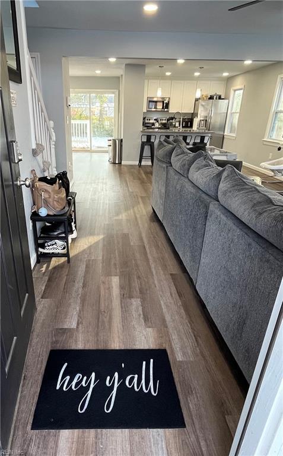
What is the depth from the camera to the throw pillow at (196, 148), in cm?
488.7
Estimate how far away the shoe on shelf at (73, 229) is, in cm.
283.1
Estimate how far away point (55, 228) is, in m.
2.465
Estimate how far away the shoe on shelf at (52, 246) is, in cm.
253.1
